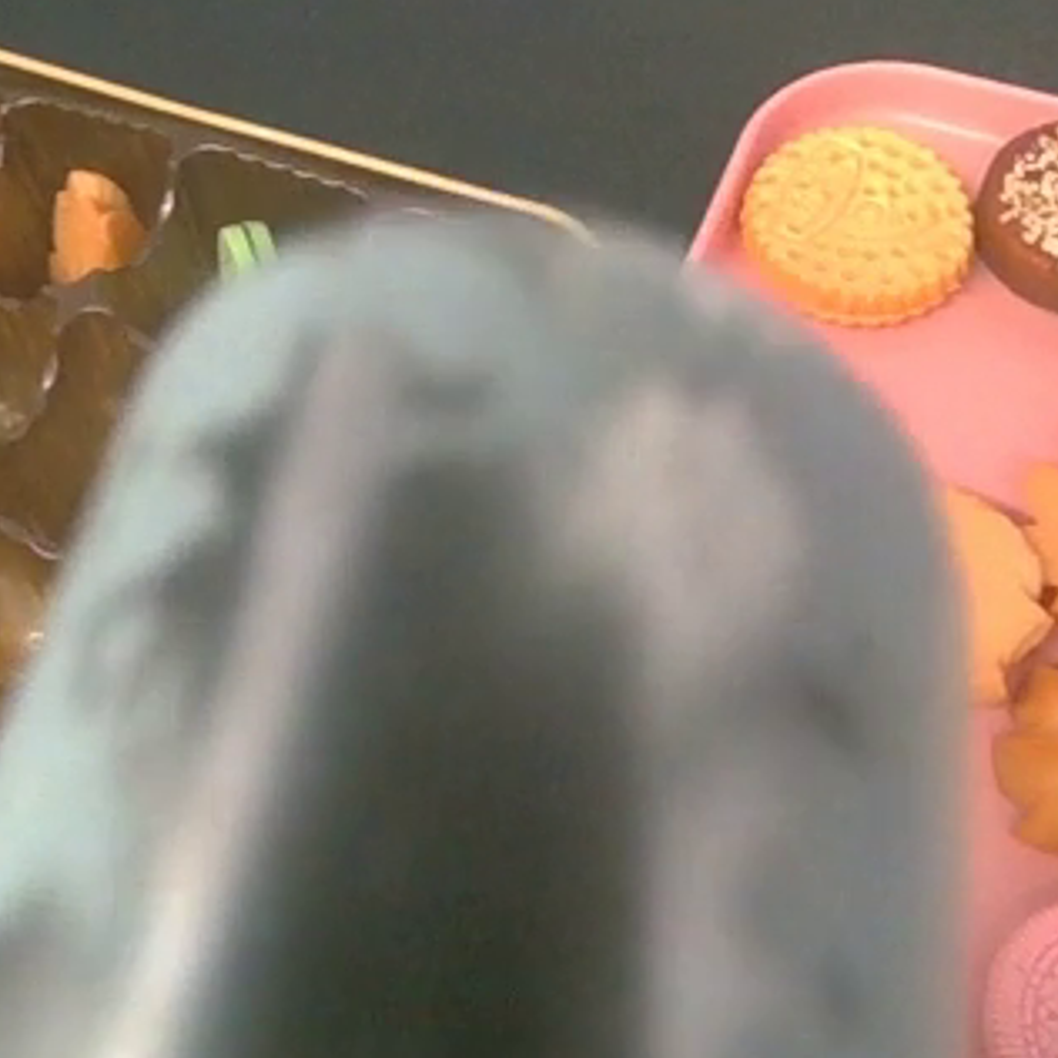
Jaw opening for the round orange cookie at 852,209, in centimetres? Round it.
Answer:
~5 cm.
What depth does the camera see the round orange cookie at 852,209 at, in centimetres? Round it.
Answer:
~30 cm.
